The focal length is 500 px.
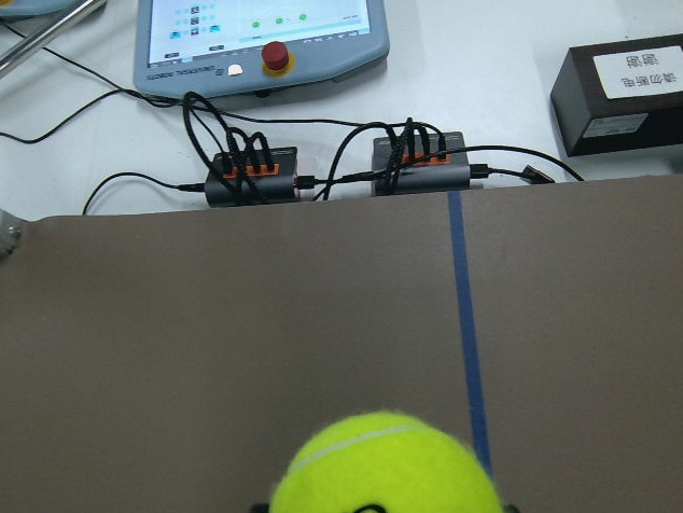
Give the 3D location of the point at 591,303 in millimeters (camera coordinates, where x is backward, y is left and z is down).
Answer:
(-354, -178, 33)

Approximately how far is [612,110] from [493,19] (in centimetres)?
20.0

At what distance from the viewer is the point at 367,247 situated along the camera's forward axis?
0.39 metres

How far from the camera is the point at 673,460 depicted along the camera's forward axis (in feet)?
1.04

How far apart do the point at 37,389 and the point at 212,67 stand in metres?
0.37

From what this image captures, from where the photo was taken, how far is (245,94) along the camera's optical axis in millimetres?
583

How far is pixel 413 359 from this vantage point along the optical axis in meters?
0.36

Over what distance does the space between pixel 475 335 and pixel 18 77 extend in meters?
0.66

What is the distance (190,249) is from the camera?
0.40 m

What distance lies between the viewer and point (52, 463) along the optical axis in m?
0.36

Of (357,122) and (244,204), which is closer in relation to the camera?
(244,204)

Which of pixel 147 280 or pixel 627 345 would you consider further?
pixel 147 280

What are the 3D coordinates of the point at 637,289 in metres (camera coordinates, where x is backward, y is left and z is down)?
(-0.353, -0.209, 0.023)

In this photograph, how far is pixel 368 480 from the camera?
135 mm

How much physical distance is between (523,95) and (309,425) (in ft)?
1.35

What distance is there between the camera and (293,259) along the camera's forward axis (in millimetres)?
392

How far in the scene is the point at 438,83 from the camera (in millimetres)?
559

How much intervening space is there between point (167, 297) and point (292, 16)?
36.1 cm

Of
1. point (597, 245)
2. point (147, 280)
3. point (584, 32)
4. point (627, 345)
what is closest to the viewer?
point (627, 345)

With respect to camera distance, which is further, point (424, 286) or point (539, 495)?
point (424, 286)

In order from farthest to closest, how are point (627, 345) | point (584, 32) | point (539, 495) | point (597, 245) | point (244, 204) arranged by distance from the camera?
1. point (584, 32)
2. point (244, 204)
3. point (597, 245)
4. point (627, 345)
5. point (539, 495)

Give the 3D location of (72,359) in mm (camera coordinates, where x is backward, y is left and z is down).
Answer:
(-389, 210, 81)

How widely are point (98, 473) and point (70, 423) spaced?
0.04 m
